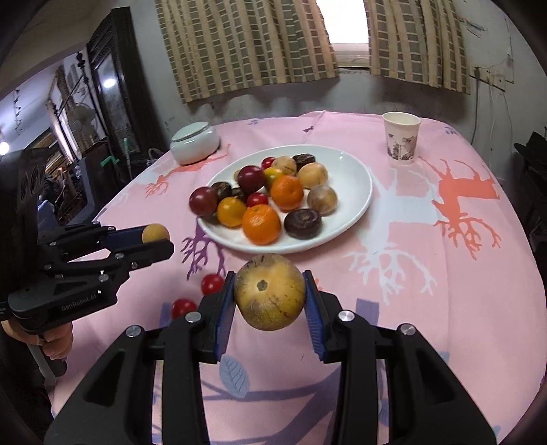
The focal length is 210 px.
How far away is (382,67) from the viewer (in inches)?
22.79

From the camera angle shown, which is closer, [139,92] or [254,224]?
[254,224]

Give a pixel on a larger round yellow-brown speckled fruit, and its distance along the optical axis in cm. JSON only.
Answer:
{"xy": [269, 290], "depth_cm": 9.4}

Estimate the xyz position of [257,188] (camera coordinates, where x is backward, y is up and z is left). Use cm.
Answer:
(-28.5, 4.8, 1.9)

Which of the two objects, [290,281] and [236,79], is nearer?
[290,281]

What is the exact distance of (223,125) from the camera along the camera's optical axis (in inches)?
26.50

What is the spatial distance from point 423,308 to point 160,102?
1.701 metres

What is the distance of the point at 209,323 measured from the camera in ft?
0.248

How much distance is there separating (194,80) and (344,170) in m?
1.133

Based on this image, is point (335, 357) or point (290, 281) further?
point (290, 281)

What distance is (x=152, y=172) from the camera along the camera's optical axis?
52.9 centimetres

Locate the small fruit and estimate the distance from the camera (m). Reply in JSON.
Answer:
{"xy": [155, 232], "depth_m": 0.158}

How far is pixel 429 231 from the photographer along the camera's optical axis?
202 mm

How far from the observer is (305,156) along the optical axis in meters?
0.342

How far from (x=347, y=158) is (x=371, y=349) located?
311 mm

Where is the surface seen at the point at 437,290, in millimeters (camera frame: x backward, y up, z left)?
(-153, -66, -166)

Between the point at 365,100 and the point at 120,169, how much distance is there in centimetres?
185.2

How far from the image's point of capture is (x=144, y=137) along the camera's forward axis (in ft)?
4.011

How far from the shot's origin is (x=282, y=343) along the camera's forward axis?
167mm
